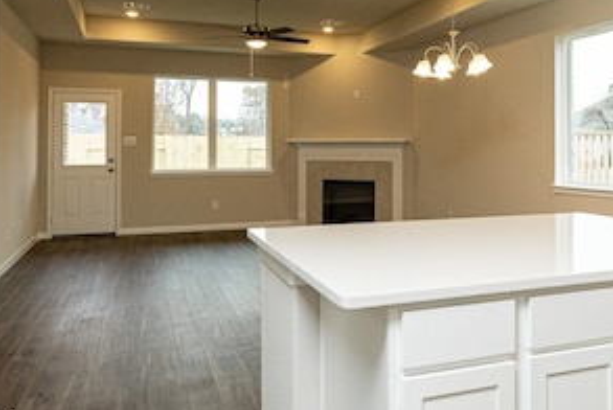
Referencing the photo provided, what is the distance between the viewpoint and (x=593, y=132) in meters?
5.04

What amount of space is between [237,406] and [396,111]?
237 inches

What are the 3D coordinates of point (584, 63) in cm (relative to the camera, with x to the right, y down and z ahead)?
(251, -127, 511)

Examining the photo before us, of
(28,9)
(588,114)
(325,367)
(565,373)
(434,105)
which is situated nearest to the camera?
(565,373)

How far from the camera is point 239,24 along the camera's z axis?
7.86 m

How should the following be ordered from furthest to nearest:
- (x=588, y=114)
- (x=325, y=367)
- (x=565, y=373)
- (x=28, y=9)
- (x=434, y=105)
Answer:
(x=434, y=105) > (x=28, y=9) > (x=588, y=114) > (x=325, y=367) > (x=565, y=373)

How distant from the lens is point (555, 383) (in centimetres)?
162

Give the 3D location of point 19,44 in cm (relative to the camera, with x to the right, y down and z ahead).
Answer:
(-288, -167, 656)

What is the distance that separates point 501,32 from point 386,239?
4.71 m

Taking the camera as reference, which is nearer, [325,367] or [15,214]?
[325,367]

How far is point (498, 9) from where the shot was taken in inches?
225

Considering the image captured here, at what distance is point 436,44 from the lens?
7362 mm

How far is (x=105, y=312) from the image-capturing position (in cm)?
485

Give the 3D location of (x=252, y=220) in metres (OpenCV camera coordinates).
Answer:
(-0.73, 0.19, 9.07)

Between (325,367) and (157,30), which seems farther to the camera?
(157,30)

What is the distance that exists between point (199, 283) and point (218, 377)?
7.52 feet

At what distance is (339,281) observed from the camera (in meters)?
1.54

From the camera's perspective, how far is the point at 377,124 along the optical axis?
8.43 m

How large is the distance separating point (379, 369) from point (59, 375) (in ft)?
8.37

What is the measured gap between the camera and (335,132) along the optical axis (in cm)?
859

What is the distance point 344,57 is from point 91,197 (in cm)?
385

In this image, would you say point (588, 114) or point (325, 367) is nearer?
point (325, 367)

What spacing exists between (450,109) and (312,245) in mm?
5617
